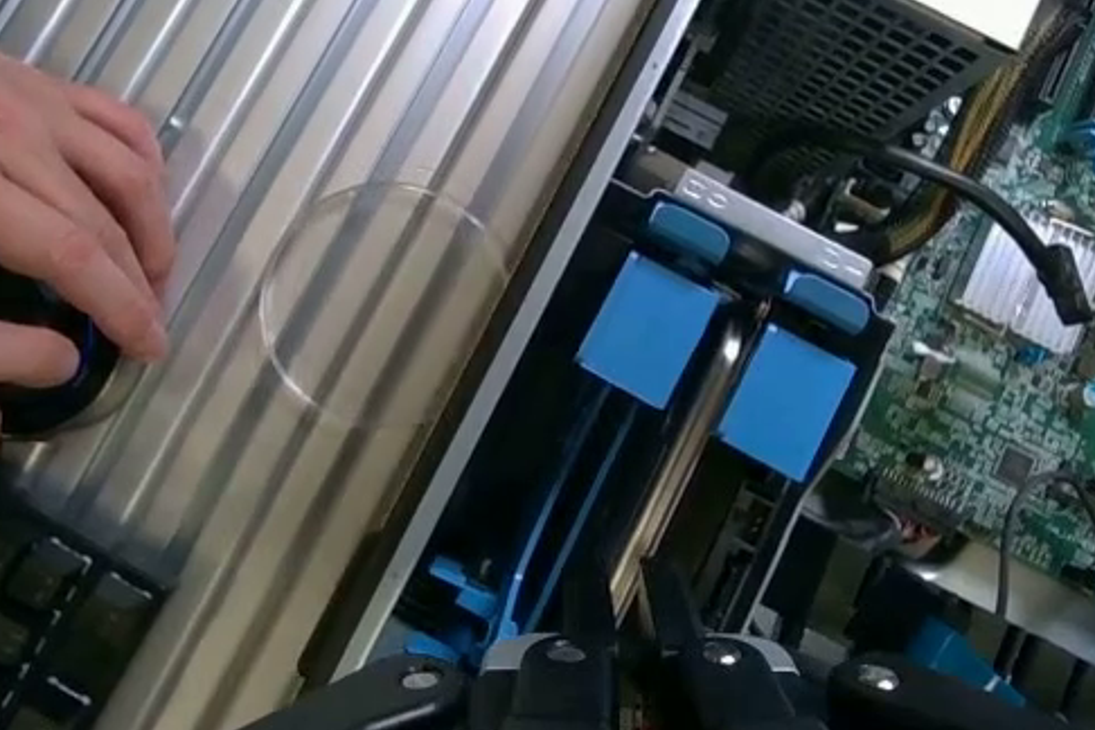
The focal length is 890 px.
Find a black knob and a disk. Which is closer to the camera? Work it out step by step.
Black knob: pixel (48, 406), depth ≈ 30.3 cm
Disk: pixel (634, 336), depth ≈ 18.1 cm
Comparison: 18.1 < 30.3
Closer: disk
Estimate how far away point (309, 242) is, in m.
0.345
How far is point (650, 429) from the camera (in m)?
0.199
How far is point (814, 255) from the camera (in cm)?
18.6
